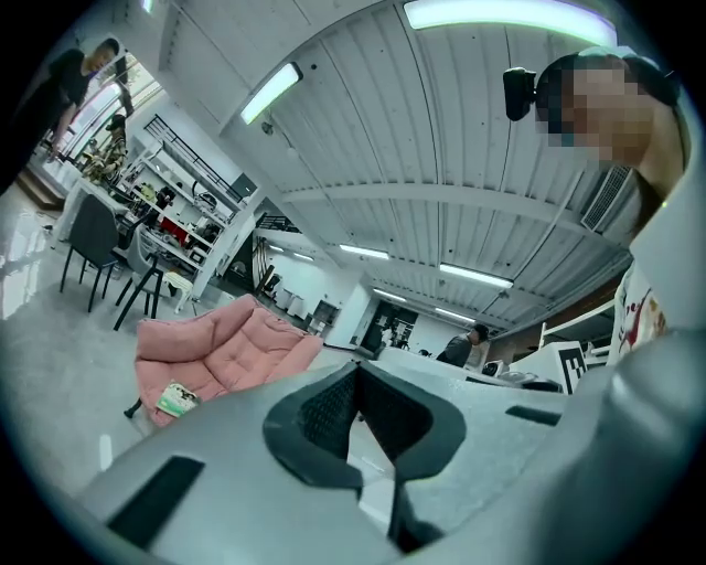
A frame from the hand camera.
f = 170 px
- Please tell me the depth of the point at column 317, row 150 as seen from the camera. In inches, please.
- 80.5 in
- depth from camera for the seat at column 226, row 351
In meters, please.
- 0.757 m
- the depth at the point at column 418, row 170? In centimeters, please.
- 173.3 cm
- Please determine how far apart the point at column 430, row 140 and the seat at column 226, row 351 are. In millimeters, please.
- 2453 mm
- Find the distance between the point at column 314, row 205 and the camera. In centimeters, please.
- 345.0 cm
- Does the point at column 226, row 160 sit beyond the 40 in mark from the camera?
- yes
